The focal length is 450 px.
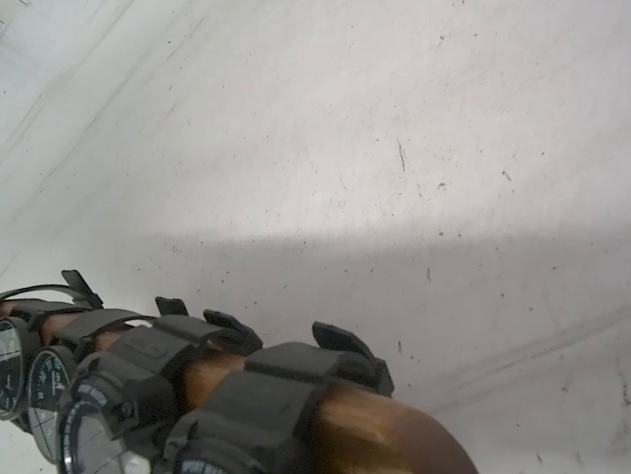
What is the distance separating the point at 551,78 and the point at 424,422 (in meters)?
0.212

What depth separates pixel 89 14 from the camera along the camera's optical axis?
612 millimetres

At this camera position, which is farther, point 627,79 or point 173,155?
point 173,155

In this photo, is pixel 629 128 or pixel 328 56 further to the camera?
pixel 328 56

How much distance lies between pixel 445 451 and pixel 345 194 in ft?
0.658

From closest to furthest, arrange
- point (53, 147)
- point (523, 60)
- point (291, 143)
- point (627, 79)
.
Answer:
point (627, 79)
point (523, 60)
point (291, 143)
point (53, 147)

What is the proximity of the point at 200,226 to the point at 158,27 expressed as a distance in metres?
0.261

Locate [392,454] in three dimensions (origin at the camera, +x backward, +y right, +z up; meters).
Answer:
(-0.096, 0.017, -0.046)

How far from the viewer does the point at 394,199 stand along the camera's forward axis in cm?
26.5

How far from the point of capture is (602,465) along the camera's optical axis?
170 mm

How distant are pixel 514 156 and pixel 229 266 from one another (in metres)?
0.196

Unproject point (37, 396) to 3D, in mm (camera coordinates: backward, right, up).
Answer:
(-213, -128, -70)

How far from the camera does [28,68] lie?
658 millimetres

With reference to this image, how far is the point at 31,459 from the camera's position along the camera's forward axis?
0.359m

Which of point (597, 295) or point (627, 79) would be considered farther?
point (627, 79)

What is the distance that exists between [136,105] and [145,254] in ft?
0.548

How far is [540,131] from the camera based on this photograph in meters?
0.234

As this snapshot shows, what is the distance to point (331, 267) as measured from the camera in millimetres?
271

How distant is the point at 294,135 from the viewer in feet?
1.084

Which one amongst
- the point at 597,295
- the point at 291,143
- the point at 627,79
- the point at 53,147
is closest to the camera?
the point at 597,295

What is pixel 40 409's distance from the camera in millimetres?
214

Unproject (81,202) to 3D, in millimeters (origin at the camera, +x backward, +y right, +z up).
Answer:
(-461, -227, 29)

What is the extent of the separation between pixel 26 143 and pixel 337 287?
492mm
